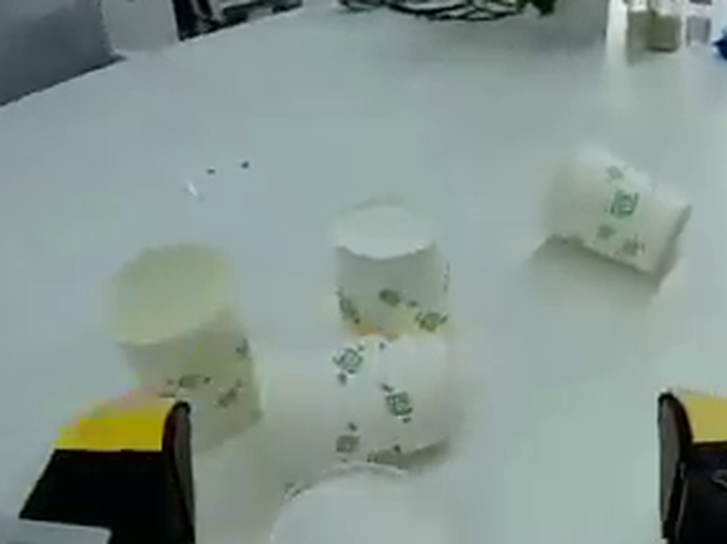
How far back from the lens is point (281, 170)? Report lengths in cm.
49.9

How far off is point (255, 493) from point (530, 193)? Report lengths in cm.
31.0

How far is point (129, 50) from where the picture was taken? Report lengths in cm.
243.7

